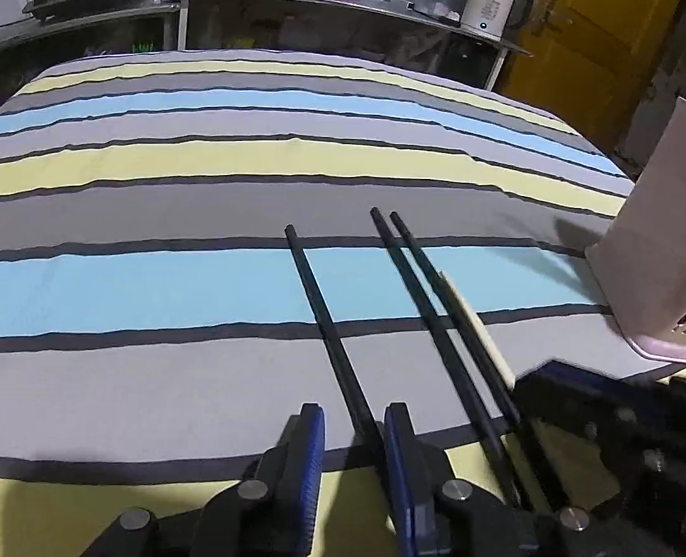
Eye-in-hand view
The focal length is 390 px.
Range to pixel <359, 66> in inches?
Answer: Around 16.5 inches.
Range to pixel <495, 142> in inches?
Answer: Around 13.3 inches.
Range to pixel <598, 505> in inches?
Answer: Around 4.5 inches.
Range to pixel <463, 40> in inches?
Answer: Around 51.2 inches.
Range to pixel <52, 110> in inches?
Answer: Around 9.7 inches.
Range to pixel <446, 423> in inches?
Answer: Around 5.2 inches.
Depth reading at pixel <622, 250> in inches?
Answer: Around 8.2 inches.
